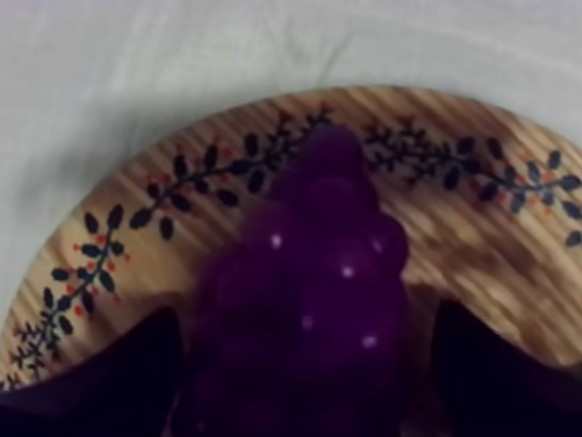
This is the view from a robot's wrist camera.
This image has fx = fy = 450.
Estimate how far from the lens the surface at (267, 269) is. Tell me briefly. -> Close to 9.8 cm.
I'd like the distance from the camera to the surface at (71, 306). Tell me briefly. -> I'd say 14.5 cm.
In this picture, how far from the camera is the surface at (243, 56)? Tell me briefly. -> Maybe 15.5 cm.
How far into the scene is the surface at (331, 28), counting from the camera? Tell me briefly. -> Somewhere near 15.2 cm.
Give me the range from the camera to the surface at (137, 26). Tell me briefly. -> 16.0 cm or so.
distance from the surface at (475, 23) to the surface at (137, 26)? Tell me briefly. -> That's roughly 13.0 cm.
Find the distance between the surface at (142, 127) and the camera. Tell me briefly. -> Somewhere near 15.6 cm.
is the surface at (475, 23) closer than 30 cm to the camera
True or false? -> True.
